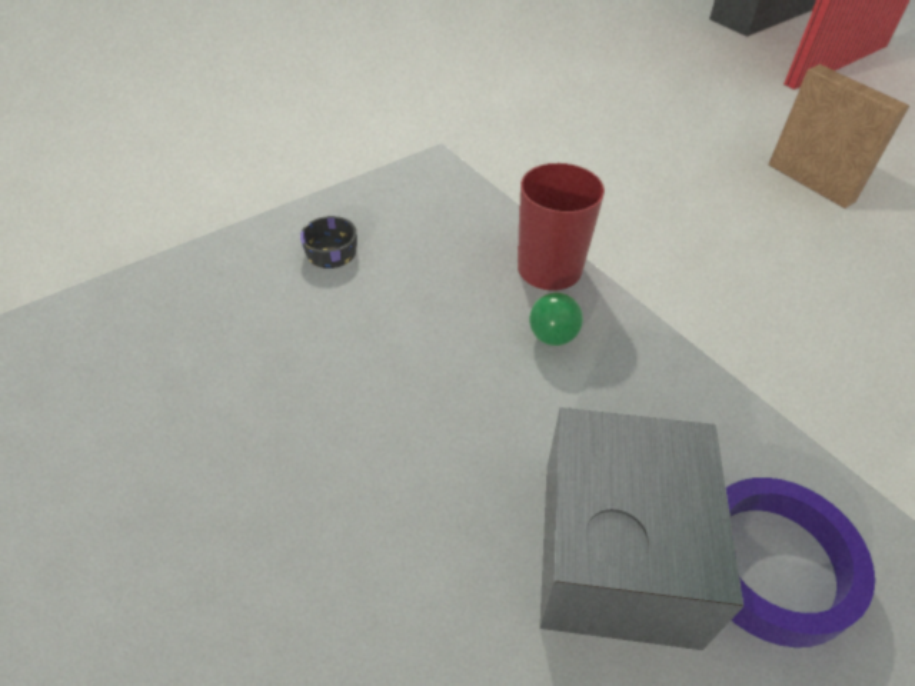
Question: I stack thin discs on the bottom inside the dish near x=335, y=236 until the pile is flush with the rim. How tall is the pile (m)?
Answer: 0.019

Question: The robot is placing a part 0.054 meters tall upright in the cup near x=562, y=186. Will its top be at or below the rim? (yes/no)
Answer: Yes

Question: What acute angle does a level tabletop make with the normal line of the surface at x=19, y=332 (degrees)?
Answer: 90

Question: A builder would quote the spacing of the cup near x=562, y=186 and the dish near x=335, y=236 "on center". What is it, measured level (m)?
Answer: 0.201

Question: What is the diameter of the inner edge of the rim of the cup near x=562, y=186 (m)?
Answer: 0.064

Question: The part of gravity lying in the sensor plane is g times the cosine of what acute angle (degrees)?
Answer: 49

